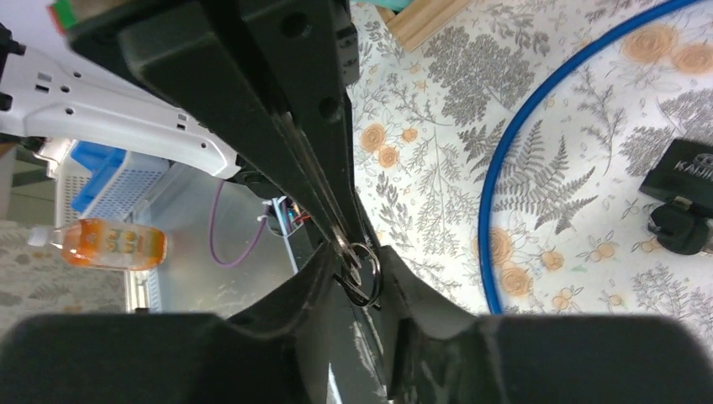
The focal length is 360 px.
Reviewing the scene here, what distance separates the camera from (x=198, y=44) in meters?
0.083

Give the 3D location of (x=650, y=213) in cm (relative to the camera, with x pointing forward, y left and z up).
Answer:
(30.7, -24.8, -0.6)

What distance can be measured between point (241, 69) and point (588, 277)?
1.120 ft

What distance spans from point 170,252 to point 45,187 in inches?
85.76

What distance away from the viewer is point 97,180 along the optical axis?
738mm

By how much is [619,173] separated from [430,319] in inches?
13.43

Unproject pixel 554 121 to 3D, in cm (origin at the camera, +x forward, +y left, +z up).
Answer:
(36.8, -19.8, 8.6)

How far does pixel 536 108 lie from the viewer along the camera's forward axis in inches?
14.96

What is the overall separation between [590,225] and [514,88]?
6.58 inches

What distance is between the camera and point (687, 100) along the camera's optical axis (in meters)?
0.310

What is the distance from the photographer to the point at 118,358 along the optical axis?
0.031 meters

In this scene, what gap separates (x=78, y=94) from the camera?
30.4 centimetres

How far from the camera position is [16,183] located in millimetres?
2131

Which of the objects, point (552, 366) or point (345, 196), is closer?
point (552, 366)

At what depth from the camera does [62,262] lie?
6.142ft

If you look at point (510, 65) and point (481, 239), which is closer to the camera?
point (481, 239)

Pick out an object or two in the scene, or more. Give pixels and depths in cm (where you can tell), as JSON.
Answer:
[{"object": "padlock", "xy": [683, 170], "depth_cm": 28.0}, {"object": "key ring", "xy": [362, 273]}]

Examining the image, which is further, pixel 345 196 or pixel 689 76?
pixel 689 76
